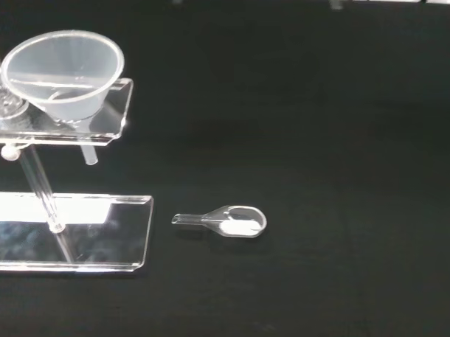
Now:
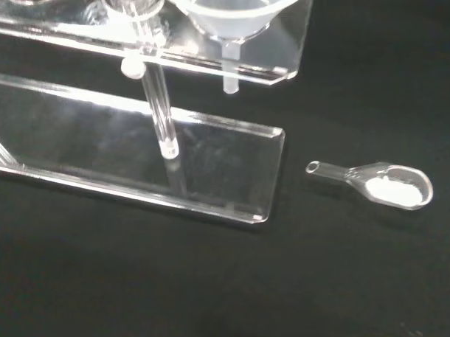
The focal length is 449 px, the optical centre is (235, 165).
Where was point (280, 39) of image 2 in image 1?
[111, 116]
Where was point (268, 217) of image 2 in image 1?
[143, 262]
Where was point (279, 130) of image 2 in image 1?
[149, 197]
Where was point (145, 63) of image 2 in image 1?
[22, 150]
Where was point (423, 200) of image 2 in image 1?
[261, 228]
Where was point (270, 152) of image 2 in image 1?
[142, 214]
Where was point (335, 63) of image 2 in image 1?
[189, 143]
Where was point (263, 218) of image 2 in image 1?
[140, 264]
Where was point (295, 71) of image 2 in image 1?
[118, 133]
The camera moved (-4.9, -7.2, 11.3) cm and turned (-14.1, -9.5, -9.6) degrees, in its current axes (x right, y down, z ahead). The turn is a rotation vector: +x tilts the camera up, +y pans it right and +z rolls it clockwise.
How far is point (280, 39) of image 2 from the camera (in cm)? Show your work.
In image 1: (111, 116)
Lens distortion: small
Corrected for the turn = (111, 116) rotated by (14.1, 9.5, 9.6) degrees = (203, -13)
Disparity in x = 203 - 280 = -77 px
Pixels from centre = 203 - 235 = -32 px
Depth = (focal length × move right - pixels from centre × move ahead) / disparity = (449 × (-4.9) - (-32) × 11.3) / (-77) = (-2200.1 - (-361.6)) / (-77) = -1838.5 / (-77) = 23.9 cm
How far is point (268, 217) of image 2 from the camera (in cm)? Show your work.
In image 1: (143, 262)
Lens distortion: small
Corrected for the turn = (143, 262) rotated by (14.1, 9.5, 9.6) degrees = (215, 140)
Disparity in y = 140 - 217 = -77 px
Pixels from centre = 140 - 165 = -25 px
Depth = (focal length × move down - pixels from centre × move ahead) / disparity = (449 × (-7.2) - (-25) × 11.3) / (-77) = (-3232.8 - (-282.5)) / (-77) = -2950.3 / (-77) = 38.3 cm
